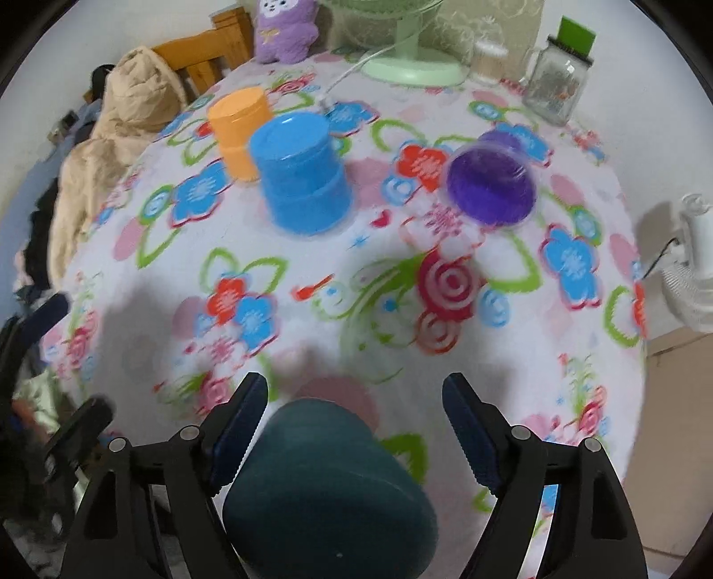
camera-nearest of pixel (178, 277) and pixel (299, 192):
Pixel (299, 192).
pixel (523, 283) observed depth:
183 mm.
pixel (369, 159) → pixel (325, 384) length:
201 mm.
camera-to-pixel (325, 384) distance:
170 mm.
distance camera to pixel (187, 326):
189 mm.
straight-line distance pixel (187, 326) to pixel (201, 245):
74 mm.
